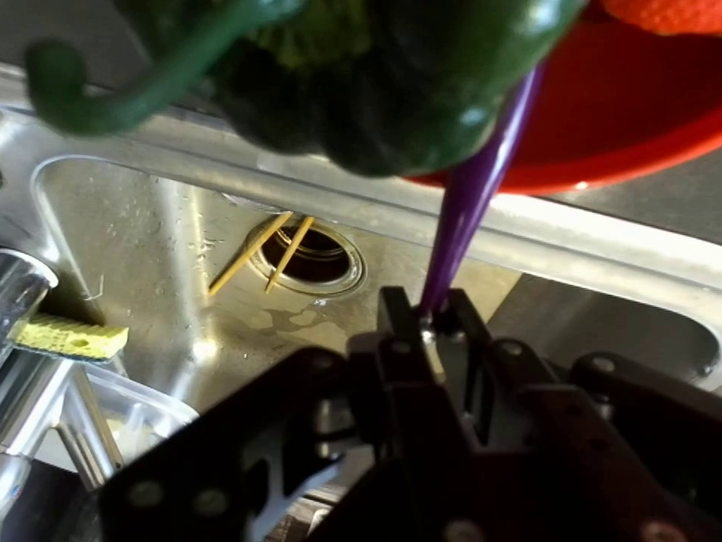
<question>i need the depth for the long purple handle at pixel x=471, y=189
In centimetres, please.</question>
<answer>Approximately 13.2 centimetres.</answer>
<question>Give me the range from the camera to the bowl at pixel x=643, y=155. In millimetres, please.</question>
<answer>Approximately 140 millimetres.</answer>
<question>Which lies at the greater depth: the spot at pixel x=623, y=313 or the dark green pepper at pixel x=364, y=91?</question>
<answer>The spot at pixel x=623, y=313.</answer>
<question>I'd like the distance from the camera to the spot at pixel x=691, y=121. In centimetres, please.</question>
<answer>Approximately 13.3 centimetres.</answer>
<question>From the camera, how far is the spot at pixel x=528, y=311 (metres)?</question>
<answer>Approximately 0.493 metres.</answer>
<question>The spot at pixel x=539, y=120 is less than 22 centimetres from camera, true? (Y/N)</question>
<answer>Y.</answer>
